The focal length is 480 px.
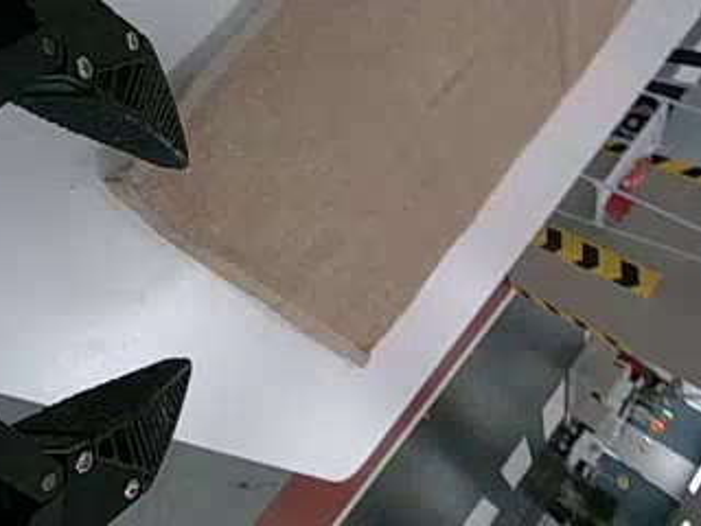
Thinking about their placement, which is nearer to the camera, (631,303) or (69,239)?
(69,239)

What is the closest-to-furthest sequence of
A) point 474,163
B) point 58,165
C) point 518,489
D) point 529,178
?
point 58,165 < point 474,163 < point 529,178 < point 518,489

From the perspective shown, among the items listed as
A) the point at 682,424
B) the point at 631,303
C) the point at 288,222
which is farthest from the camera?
the point at 682,424

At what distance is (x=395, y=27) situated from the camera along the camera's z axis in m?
0.323

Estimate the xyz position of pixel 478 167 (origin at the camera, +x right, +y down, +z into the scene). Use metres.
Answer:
(0.131, -0.098, 0.482)

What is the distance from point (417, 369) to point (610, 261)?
1917mm

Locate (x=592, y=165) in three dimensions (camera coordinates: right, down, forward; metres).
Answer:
(1.263, -0.509, 2.426)

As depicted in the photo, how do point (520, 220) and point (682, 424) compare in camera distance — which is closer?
point (520, 220)

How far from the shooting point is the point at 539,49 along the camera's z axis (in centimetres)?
46.0

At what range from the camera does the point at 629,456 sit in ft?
36.157

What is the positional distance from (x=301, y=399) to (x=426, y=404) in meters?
2.733

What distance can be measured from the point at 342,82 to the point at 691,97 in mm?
2922

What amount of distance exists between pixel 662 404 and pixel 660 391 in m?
0.305

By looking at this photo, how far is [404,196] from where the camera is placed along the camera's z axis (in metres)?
0.418

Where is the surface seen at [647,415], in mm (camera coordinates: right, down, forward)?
(6673, 3427, 10399)

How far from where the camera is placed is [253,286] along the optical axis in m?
0.338

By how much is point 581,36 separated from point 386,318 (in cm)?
37.2

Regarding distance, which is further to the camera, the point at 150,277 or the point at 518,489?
the point at 518,489

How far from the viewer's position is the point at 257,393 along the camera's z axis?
40.3 cm

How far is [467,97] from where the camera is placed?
41.7 centimetres

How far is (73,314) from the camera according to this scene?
260 mm

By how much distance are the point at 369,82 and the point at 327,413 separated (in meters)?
0.333

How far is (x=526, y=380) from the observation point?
470.7cm
